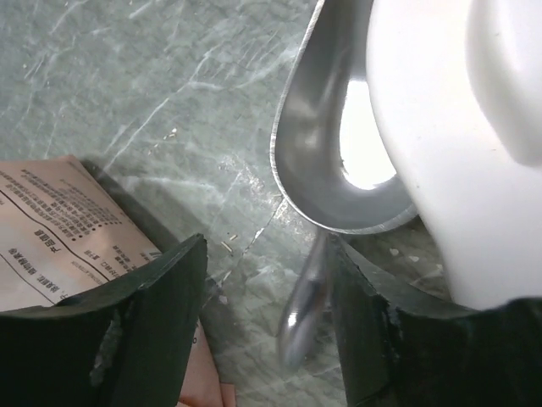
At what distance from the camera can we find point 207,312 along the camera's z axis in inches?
9.49

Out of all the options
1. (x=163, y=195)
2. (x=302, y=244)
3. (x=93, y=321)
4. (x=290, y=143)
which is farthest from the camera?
(x=163, y=195)

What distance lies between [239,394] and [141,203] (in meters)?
0.16

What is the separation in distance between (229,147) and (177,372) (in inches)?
5.89

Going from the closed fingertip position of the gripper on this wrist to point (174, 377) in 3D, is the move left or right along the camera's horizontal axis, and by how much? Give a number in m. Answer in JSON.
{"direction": "left", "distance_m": 0.028}

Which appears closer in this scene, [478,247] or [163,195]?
[478,247]

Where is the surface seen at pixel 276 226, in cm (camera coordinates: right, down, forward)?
(-0.1, 1.6, 21.3)

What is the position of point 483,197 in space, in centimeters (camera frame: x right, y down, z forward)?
(4.3, -0.1, 6.9)

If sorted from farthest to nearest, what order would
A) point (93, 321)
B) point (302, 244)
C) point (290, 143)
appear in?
point (302, 244) → point (290, 143) → point (93, 321)

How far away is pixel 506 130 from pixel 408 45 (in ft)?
0.09

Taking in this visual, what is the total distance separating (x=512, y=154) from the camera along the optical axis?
0.06 metres

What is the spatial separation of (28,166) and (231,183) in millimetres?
140

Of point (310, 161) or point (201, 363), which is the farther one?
point (201, 363)

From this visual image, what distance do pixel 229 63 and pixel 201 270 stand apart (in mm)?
148

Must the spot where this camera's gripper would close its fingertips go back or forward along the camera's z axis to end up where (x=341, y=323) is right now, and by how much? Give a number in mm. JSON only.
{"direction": "back", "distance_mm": 33}

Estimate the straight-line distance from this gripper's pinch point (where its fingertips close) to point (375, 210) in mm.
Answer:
52

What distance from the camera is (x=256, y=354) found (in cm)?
22.5

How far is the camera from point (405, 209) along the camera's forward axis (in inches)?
5.38

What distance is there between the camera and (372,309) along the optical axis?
7.8cm

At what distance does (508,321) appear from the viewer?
1.45 inches

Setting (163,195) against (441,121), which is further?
(163,195)

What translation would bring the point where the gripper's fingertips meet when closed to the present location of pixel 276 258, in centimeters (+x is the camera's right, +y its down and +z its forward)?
(0.5, 1.8, 6.5)

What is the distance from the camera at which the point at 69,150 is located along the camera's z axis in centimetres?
30.0

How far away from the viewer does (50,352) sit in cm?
5.2

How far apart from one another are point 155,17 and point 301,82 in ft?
0.50

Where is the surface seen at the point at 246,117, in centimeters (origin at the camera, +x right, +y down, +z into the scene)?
(-2.1, -5.6, 21.9)

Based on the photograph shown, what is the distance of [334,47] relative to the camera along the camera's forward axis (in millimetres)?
167
